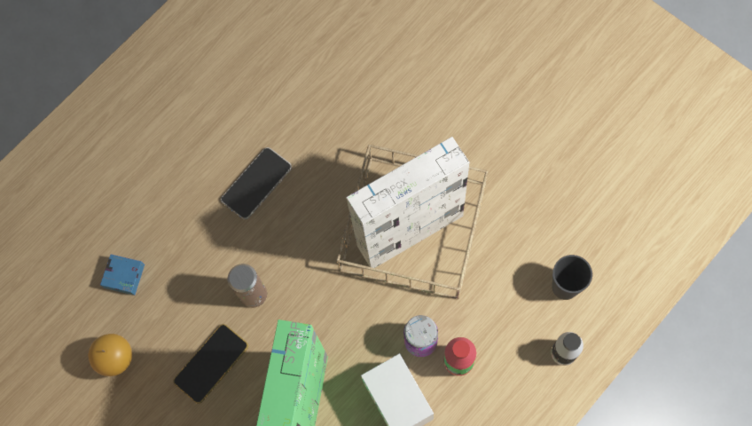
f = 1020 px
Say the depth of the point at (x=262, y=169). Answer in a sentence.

The picture puts the point at (x=262, y=169) at a depth of 2.02m.

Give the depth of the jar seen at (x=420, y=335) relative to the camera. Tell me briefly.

The depth of the jar seen at (x=420, y=335) is 1.81m.

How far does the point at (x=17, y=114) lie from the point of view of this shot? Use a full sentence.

The camera's distance to the point at (x=17, y=114) comes out to 3.09m.

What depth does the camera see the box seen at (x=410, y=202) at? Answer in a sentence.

The picture puts the box seen at (x=410, y=202) at a depth of 1.71m.

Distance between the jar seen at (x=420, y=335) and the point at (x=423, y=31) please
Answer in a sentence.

The straight-line distance between the jar seen at (x=420, y=335) and the point at (x=423, y=31) is 0.66m.

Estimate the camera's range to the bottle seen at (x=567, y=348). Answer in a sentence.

The bottle seen at (x=567, y=348) appears at a camera distance of 1.78m.

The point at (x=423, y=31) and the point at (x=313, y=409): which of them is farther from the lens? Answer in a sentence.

Comparing the point at (x=313, y=409) and the point at (x=423, y=31), the more distant object is the point at (x=423, y=31).

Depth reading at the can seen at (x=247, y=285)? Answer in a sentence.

The range from the camera to the can seen at (x=247, y=285) is 1.81m.

